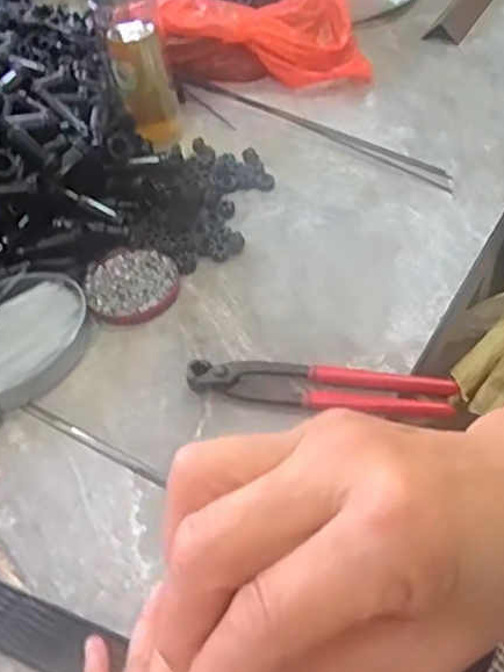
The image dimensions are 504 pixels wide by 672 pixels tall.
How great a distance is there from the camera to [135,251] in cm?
61.6

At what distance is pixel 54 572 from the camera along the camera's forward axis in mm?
440

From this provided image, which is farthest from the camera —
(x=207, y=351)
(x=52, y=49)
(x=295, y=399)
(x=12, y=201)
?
(x=52, y=49)

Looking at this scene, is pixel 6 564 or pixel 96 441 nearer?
pixel 6 564

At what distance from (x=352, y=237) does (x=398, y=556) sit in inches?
19.31

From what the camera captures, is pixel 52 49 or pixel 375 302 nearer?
pixel 375 302

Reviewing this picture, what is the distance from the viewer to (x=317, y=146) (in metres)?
0.714

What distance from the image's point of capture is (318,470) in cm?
17.7

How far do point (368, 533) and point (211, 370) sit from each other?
14.15 inches

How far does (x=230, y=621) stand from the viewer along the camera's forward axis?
0.165 meters

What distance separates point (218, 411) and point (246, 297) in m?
0.117

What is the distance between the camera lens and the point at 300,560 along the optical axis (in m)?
0.162

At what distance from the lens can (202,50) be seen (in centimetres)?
77.0

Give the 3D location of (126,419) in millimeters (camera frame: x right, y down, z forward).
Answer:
(-93, 63, 513)

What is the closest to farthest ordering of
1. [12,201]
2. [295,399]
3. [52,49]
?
[295,399] → [12,201] → [52,49]

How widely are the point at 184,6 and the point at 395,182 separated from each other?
33.2cm

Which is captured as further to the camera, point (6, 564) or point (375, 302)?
point (375, 302)

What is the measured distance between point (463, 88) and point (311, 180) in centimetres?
24.4

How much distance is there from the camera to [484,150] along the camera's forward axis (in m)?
0.678

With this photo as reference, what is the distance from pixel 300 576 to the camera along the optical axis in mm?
160

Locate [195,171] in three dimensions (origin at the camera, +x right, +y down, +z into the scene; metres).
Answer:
(-0.057, -0.169, 0.690)

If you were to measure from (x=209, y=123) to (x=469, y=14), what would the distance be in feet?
1.260

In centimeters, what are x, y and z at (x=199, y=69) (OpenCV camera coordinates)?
(-6.1, -31.4, 78.7)
